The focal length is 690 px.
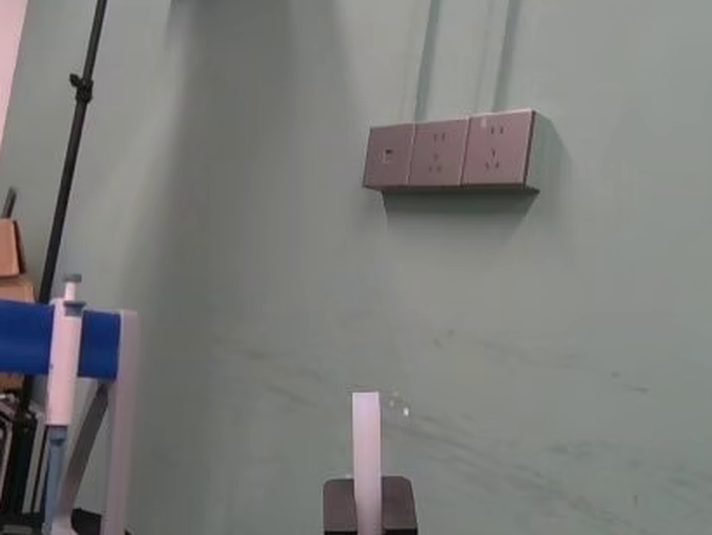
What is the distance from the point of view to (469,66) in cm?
89.4

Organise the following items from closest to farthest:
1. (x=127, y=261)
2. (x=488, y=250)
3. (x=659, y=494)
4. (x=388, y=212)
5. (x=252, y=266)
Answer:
1. (x=659, y=494)
2. (x=488, y=250)
3. (x=388, y=212)
4. (x=252, y=266)
5. (x=127, y=261)

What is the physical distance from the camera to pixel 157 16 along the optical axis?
63.41 inches

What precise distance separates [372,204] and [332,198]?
0.090 m

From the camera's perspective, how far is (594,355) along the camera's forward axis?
72.3 cm

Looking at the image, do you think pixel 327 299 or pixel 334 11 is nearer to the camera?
pixel 327 299

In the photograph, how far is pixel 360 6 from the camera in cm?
106.9

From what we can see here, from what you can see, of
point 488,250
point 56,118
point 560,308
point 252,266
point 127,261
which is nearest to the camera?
point 560,308

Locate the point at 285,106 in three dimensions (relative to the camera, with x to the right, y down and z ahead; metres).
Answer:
(-0.123, -0.279, 1.177)

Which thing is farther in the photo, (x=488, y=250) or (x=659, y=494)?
(x=488, y=250)

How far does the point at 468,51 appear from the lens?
0.900 m

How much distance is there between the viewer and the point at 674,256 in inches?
26.74

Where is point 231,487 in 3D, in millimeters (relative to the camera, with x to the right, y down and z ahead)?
(-208, 367, 1137)

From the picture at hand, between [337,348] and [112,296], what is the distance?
0.797m

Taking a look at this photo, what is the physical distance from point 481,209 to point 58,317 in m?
0.501

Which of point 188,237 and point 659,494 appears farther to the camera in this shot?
point 188,237

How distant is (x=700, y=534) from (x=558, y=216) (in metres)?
0.342

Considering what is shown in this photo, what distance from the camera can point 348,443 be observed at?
95.9 centimetres

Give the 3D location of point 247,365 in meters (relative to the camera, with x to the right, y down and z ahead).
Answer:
(-0.185, 0.166, 1.156)

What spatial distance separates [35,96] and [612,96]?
209.0 cm

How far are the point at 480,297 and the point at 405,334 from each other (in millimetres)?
126

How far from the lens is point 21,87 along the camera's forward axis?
7.866 ft

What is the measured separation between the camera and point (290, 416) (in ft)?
3.459
